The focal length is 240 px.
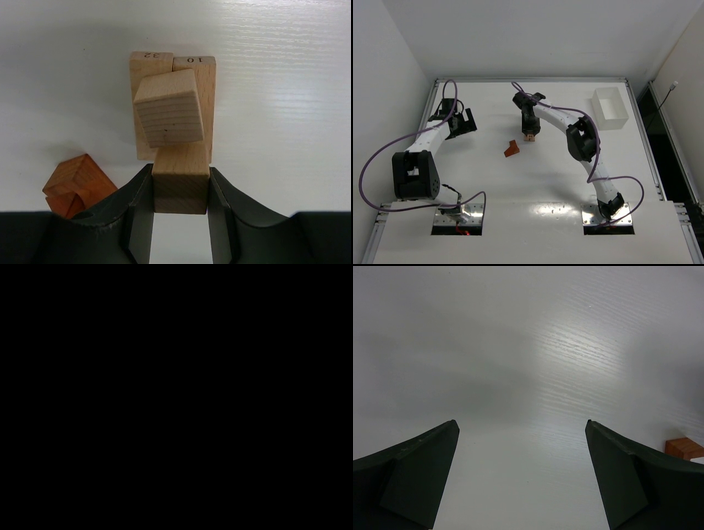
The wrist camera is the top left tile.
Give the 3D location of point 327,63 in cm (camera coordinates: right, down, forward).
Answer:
(9.3, -4.2, 14.1)

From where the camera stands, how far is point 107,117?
17.1 cm

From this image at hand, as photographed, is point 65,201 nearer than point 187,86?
No

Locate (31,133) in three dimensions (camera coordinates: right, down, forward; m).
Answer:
(-0.109, 0.001, 0.182)

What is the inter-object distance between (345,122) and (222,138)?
8.9 centimetres

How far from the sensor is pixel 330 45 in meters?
0.135

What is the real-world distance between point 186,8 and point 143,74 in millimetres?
43

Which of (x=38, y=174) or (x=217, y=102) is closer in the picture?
(x=217, y=102)

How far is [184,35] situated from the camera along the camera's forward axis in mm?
136

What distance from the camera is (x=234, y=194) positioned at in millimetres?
92

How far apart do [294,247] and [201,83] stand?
0.368 ft

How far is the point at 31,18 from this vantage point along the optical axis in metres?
0.135

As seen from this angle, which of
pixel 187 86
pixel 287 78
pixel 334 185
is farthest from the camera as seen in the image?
pixel 334 185

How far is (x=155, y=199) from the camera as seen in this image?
0.130 m

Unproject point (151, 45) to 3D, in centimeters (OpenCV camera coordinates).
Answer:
(-1.4, -5.1, 14.0)

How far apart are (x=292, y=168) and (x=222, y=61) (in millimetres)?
111

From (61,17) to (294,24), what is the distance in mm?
130

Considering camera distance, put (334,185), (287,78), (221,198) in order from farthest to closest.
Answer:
(334,185)
(287,78)
(221,198)

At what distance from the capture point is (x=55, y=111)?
0.557 feet

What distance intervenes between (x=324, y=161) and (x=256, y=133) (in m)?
0.067

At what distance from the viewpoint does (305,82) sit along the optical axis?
14.9 centimetres

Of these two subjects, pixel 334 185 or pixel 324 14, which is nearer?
pixel 324 14

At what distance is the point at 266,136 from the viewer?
0.573 feet
